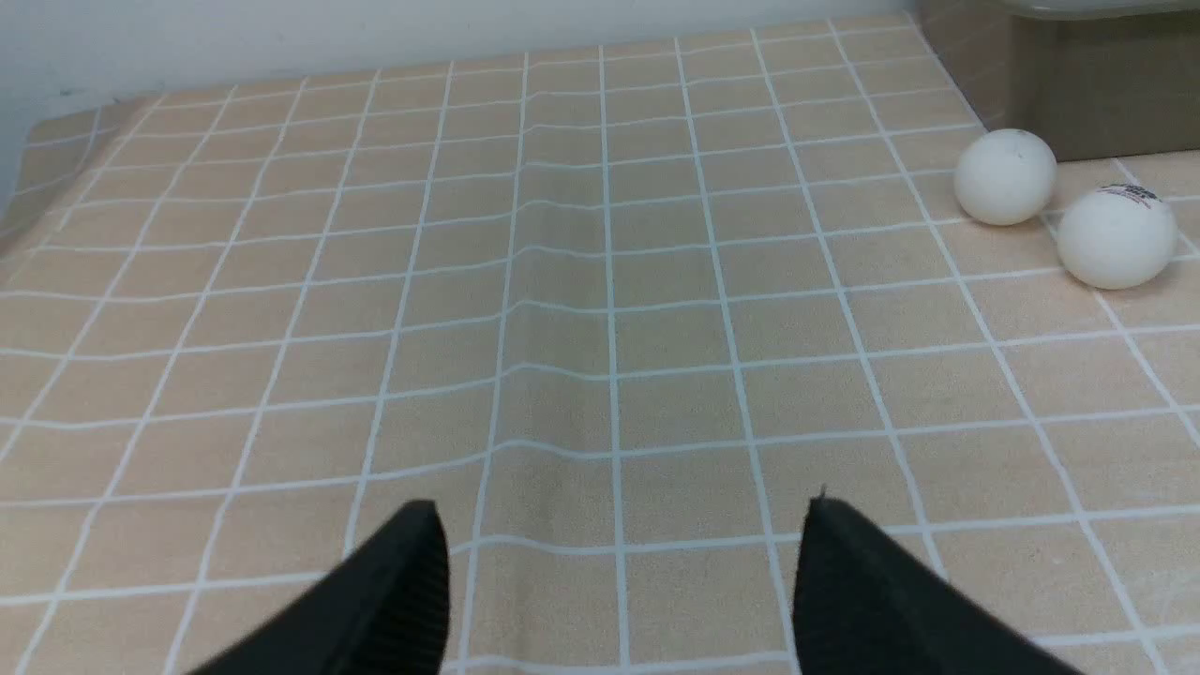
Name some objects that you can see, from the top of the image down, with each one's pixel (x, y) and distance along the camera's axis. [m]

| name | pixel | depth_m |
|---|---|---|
| brown box | [1093, 79] | 0.361 |
| white ball | [1005, 177] | 0.354 |
| white ball | [1119, 236] | 0.319 |

